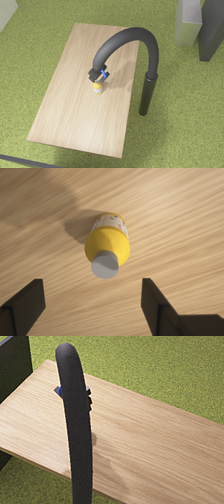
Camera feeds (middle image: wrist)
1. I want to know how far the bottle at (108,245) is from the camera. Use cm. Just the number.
15.9
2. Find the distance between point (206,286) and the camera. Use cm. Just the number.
32.7
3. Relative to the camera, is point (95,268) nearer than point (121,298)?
Yes.
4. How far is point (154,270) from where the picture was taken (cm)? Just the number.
30.9
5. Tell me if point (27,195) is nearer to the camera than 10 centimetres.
No.
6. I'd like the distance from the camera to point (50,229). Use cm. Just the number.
27.2
